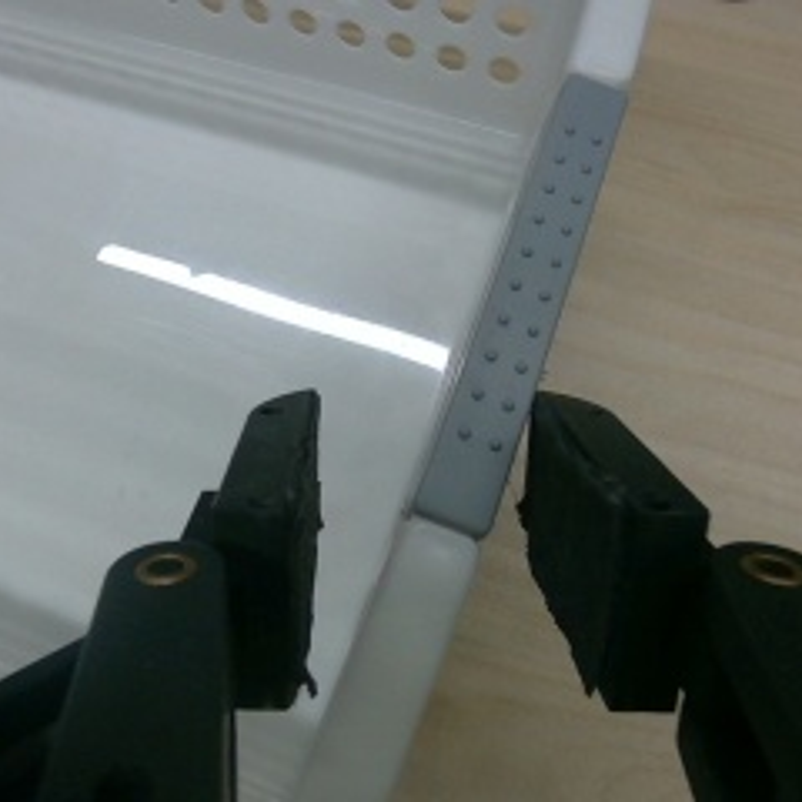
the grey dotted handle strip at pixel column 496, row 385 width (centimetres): 1.0
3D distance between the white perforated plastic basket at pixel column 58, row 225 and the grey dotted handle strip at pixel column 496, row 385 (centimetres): 16.4
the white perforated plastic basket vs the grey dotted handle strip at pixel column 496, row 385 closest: grey dotted handle strip
